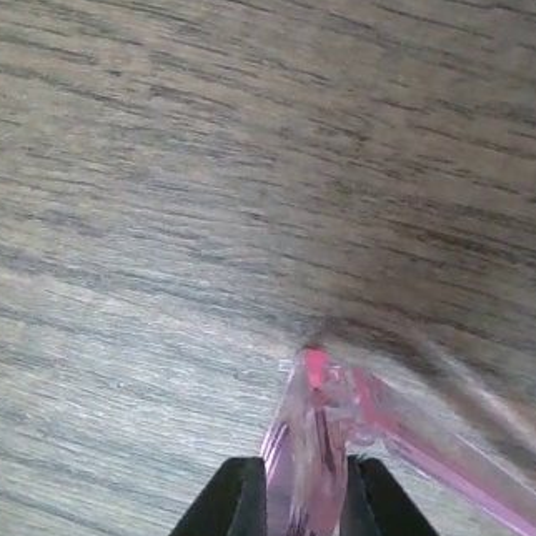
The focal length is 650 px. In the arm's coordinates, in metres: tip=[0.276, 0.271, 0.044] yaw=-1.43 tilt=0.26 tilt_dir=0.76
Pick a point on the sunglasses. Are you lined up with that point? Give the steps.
Sunglasses: at (320, 403)
Going straight down, the gripper lands at: (318, 433)
Offset right in the image: about -0.001 m
Offset up in the image: about 0.003 m
Image right, in the arm's axes = (cos(yaw), sin(yaw)) = (cos(-1.43), sin(-1.43)) = (0.140, -0.990)
Image up, in the arm's axes = (-sin(yaw), cos(yaw)) = (0.990, 0.140)
Move = offset right * image right + offset up * image up = -0.001 * (0.140, -0.990) + 0.003 * (0.990, 0.140) = (0.003, 0.001) m
Target = tip + move = (0.276, 0.271) + (0.003, 0.001) = (0.279, 0.272) m
Distance to move = sqrt(0.003^2 + 0.001^2) = 0.003 m
Lined up (within 0.02 m)? 0.003 < 0.02, so yes
